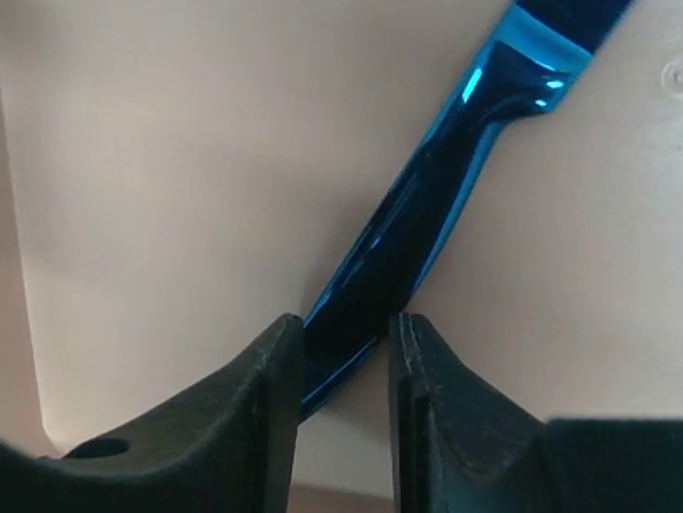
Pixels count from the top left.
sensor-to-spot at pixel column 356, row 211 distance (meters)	0.149
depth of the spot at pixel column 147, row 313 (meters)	0.173
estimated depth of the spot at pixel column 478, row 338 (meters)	0.146
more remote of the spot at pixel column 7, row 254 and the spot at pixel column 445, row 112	spot at pixel column 7, row 254
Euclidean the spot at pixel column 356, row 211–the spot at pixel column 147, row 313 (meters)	0.064
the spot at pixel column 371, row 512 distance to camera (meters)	0.163
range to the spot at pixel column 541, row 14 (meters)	0.125
